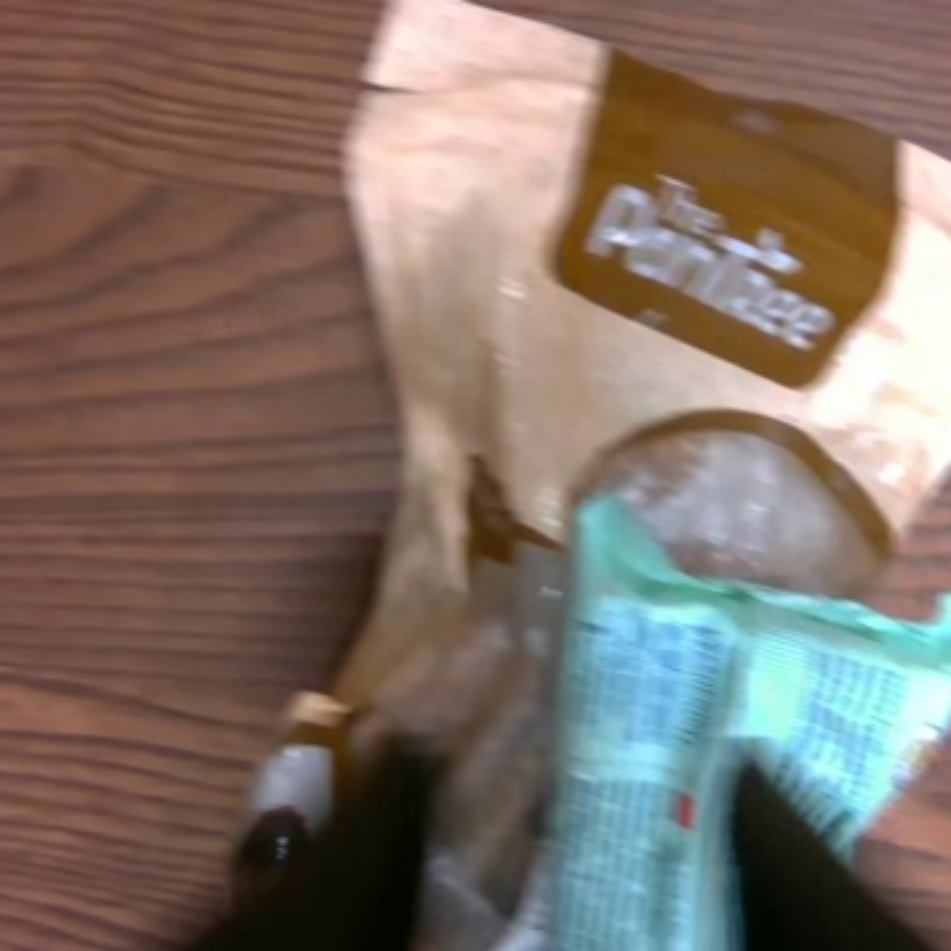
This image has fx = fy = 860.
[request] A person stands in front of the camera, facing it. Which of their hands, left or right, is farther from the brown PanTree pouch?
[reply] Right
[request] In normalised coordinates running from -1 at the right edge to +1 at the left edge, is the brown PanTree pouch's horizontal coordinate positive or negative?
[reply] Negative
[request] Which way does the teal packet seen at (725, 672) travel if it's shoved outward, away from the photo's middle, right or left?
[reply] Right
